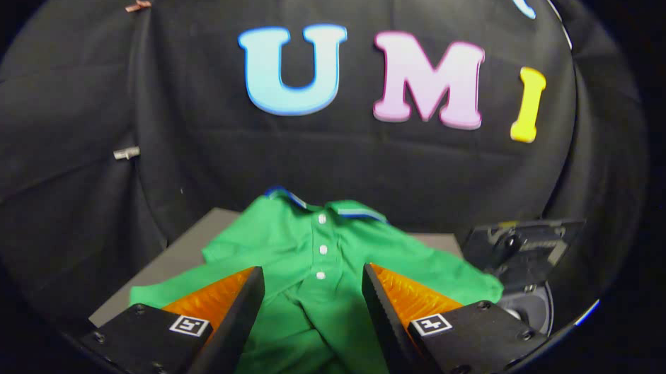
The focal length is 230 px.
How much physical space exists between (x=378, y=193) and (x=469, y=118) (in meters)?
0.429

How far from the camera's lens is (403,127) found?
671mm

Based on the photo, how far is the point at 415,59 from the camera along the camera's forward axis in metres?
0.556

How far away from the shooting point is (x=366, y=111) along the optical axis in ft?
2.145

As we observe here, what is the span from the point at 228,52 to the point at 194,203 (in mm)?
697

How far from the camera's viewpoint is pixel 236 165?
2.471 feet

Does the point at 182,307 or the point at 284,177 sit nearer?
the point at 182,307

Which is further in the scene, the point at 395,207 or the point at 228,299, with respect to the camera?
the point at 395,207

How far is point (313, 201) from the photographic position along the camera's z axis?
32.06 inches

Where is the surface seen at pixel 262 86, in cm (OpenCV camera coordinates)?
(-21.0, -34.5, 61.2)

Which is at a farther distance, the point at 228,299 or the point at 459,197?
the point at 459,197

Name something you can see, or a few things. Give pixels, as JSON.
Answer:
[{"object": "dark washing machine", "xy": [523, 259]}, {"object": "green polo shirt", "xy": [311, 273]}]

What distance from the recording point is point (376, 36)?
53.1cm

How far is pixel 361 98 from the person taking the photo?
2.085ft

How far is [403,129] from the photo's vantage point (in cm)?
67.3

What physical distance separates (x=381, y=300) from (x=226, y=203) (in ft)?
2.834

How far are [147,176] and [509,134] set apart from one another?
4.633ft

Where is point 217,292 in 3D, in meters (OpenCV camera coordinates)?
(-0.058, 0.064, 0.098)
